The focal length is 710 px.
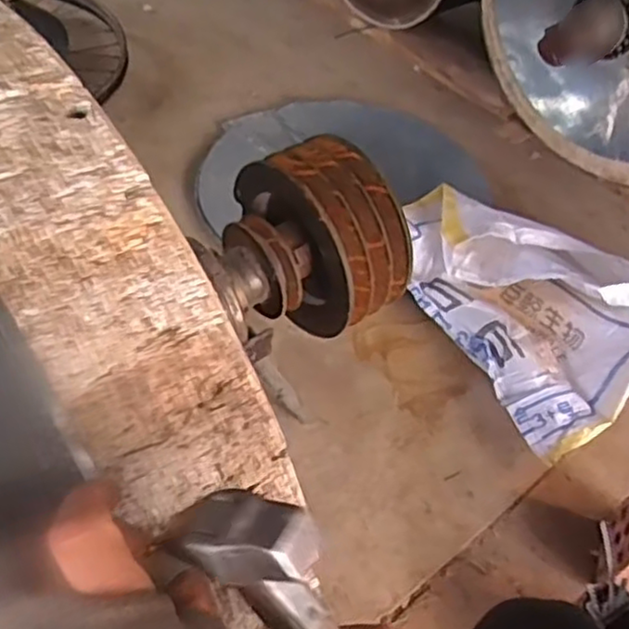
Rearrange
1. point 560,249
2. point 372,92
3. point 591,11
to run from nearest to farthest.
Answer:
point 591,11
point 560,249
point 372,92

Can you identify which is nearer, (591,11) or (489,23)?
(591,11)

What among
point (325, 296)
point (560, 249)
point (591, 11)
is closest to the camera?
point (325, 296)

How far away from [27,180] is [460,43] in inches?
49.85

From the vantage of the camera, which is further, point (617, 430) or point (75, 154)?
point (617, 430)

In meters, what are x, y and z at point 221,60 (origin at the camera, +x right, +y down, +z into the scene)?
(-0.196, -0.536, 1.497)

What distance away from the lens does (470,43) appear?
1412mm

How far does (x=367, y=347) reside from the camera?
3.709ft

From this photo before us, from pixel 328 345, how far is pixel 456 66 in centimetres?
72.3

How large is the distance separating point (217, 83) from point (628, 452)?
1.03m

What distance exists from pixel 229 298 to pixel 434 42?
3.537 ft

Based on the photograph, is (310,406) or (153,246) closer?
(153,246)

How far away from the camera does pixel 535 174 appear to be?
138.9 cm

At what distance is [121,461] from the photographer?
1.131 feet

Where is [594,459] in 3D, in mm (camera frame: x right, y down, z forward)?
(410, 213, 1034)

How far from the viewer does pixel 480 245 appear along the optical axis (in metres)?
1.16

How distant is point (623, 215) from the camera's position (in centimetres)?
134.2

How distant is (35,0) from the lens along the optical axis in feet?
4.85

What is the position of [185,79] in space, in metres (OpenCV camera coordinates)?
(-0.263, -0.479, 1.447)

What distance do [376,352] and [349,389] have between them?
8.3 cm

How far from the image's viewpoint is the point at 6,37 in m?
0.40

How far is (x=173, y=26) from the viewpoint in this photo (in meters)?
1.56

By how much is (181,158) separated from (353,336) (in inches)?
19.27
